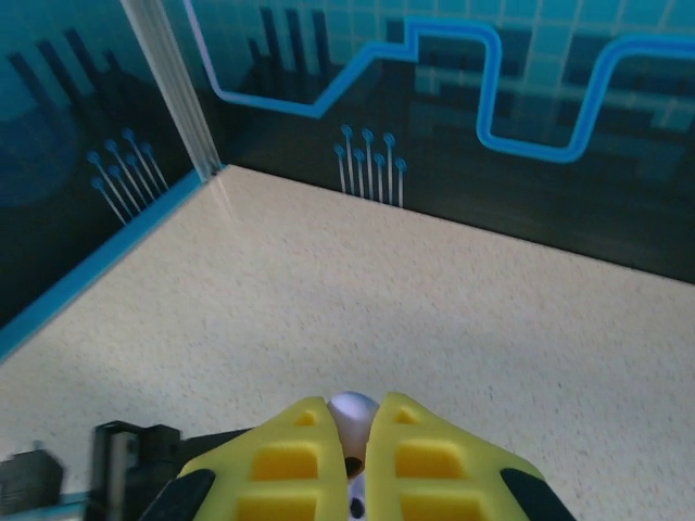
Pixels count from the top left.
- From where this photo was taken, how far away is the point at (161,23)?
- Close to 69.3 cm.
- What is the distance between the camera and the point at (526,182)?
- It's 58.1 cm away.
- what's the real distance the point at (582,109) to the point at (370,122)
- Approximately 28.4 cm.
